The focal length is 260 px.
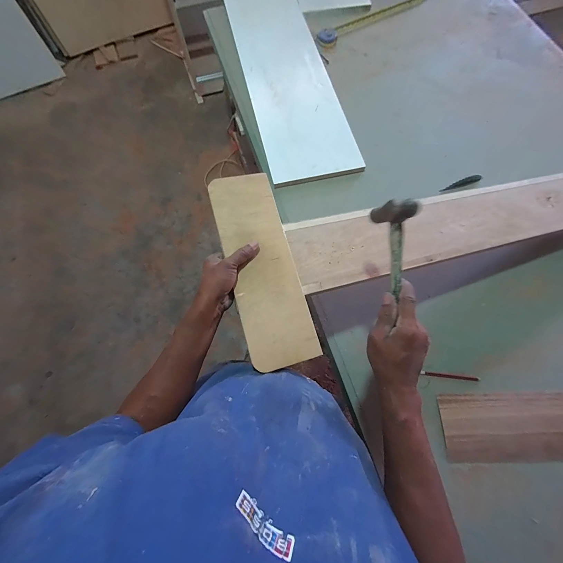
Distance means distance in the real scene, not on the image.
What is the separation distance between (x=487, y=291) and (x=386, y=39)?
106.0cm

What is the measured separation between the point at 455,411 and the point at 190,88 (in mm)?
2753

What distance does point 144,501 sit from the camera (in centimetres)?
18.1

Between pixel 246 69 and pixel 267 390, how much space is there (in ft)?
3.64

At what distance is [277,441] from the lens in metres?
0.29

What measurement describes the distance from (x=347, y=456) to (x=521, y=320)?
2.108ft

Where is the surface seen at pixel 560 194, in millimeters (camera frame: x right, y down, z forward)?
(723, -226, 674)

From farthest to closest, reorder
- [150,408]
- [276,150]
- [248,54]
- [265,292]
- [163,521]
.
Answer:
[248,54], [276,150], [265,292], [150,408], [163,521]

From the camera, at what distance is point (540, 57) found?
3.348ft

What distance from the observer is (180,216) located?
5.864ft

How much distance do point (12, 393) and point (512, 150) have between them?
260.7 cm

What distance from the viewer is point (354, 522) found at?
22.5 cm

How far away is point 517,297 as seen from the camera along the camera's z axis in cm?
68.7

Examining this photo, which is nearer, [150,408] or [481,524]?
[150,408]

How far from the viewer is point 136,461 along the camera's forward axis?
0.689ft

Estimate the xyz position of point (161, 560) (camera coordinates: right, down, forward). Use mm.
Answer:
(-72, 167, 156)

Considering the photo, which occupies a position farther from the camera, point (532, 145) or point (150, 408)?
point (532, 145)

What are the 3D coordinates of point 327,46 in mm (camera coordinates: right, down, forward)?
(181, -922, 1018)

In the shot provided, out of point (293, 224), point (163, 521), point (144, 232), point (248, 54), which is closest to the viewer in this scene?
point (163, 521)

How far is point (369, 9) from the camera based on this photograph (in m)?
1.11

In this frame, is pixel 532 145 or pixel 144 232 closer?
pixel 532 145

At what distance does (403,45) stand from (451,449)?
1.38 m

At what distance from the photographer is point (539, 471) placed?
1.829 feet
